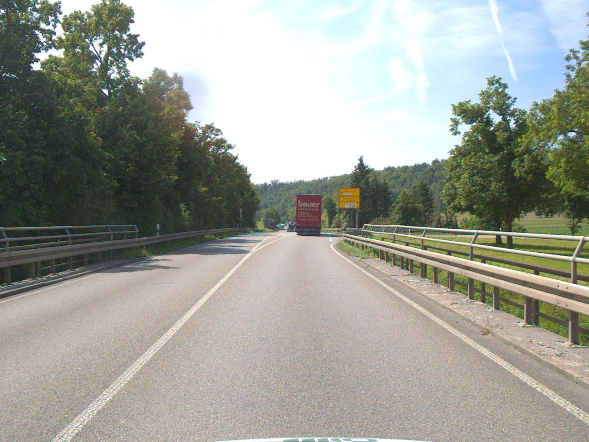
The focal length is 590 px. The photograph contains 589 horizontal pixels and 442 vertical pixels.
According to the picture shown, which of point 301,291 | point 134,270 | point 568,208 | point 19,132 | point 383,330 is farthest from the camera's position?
point 568,208

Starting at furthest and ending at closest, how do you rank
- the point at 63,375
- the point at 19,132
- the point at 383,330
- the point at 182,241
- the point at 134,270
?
the point at 182,241, the point at 19,132, the point at 134,270, the point at 383,330, the point at 63,375

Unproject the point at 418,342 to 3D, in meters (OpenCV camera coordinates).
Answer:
(1.57, 1.47, 7.53)

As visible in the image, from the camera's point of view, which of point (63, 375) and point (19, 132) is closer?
point (63, 375)

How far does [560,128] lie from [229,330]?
29.5 meters

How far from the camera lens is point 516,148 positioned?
40.5 m

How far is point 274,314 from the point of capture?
9735 mm

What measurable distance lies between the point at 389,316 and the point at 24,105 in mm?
21030

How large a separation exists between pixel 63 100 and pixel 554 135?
25877 mm

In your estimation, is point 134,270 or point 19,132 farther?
point 19,132

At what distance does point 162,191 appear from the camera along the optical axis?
3473cm

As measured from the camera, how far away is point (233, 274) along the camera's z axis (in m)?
16.6

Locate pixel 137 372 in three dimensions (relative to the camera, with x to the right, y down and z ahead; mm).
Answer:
(-1571, 1449, 5988)

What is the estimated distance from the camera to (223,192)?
70872 mm

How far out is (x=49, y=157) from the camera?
21.6m

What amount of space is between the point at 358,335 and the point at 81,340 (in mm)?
3612

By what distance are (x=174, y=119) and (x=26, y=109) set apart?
1276cm

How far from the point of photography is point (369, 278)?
15830 millimetres

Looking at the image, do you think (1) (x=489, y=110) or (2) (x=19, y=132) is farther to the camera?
(1) (x=489, y=110)

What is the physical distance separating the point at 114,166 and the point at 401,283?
19.8 metres

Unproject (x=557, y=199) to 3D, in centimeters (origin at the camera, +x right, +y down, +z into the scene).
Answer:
(1962, -155, 4417)

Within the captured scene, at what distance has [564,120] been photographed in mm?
33061

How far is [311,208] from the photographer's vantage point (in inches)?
2295
